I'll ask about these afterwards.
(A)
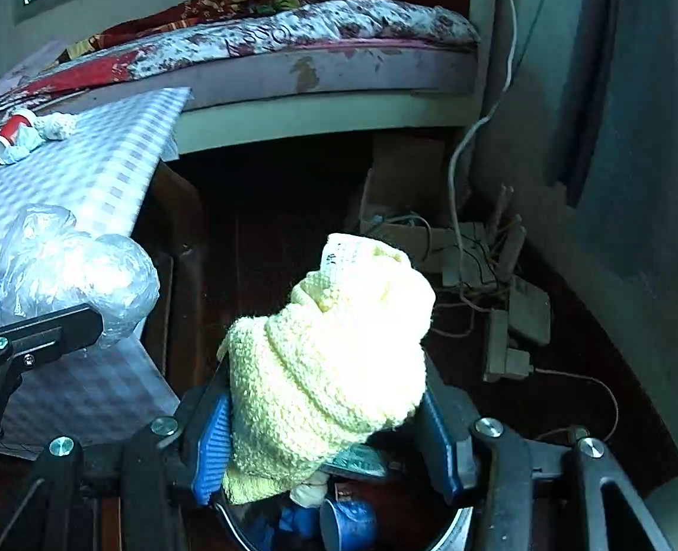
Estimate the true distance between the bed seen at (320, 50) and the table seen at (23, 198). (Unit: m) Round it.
0.61
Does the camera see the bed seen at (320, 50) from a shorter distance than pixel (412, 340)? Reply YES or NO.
NO
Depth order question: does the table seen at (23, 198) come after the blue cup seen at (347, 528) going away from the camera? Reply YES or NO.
NO
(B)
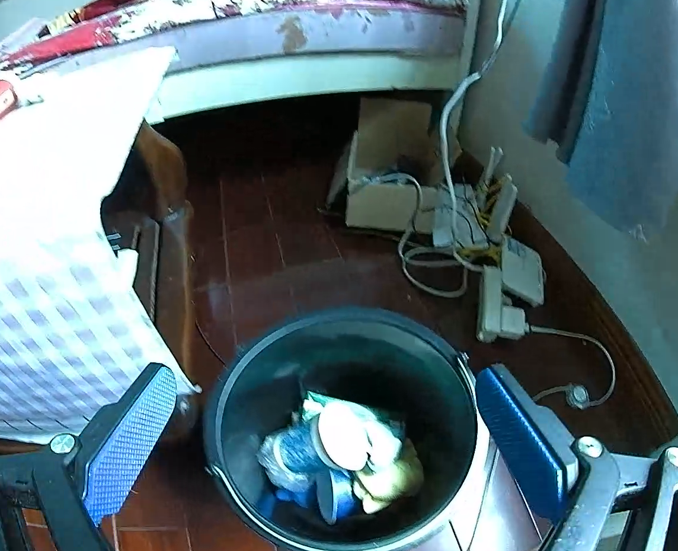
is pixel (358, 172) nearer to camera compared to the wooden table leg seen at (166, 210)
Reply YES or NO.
NO
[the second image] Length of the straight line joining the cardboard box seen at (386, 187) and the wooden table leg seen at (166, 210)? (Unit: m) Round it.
0.46
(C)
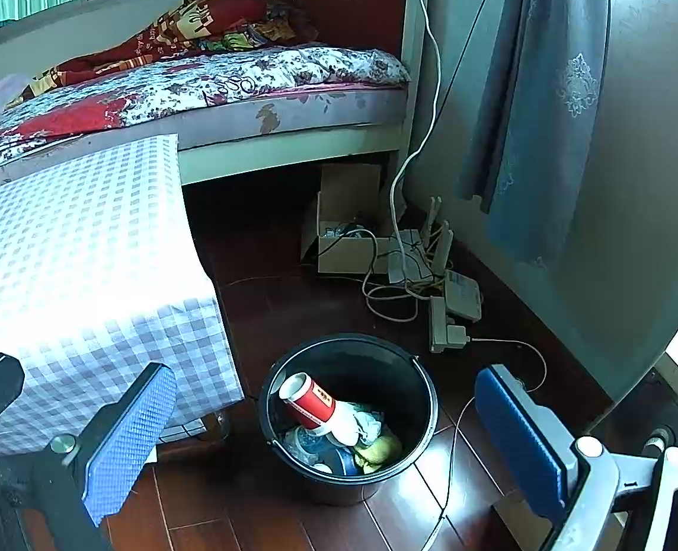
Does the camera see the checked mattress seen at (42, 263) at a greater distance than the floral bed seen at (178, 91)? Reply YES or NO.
NO
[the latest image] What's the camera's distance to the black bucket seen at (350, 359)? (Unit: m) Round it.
0.57
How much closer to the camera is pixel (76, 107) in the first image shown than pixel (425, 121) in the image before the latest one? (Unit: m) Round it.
0.33
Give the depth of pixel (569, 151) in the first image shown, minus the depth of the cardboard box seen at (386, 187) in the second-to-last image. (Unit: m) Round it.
-0.29
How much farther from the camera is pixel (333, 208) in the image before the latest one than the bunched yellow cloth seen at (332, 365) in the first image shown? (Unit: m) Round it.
0.73
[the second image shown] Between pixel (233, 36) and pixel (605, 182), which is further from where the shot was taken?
pixel (233, 36)
